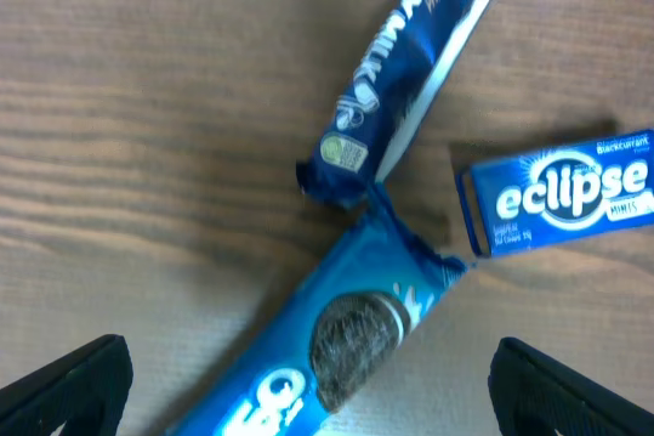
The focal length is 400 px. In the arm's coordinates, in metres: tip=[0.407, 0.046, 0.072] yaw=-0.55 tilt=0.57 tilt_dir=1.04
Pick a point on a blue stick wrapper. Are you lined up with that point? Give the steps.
Blue stick wrapper: pixel (419, 41)
Where the gripper would land: (306, 330)
Error right in the image: about 0.045 m
Error up in the image: about 0.114 m
Image right, in the arm's axes = (cos(yaw), sin(yaw)) = (cos(-0.55), sin(-0.55)) = (0.853, -0.523)
Image up, in the arm's axes = (-sin(yaw), cos(yaw)) = (0.523, 0.853)
Move = error right * image right + error up * image up = 0.045 * (0.853, -0.523) + 0.114 * (0.523, 0.853) = (0.098, 0.074) m
Target = tip + move = (0.407, 0.046) + (0.098, 0.074) = (0.505, 0.120) m
Length of the move = sqrt(0.098^2 + 0.074^2) = 0.123 m
Lined up (within 0.02 m)? 0.123 >= 0.02, so no
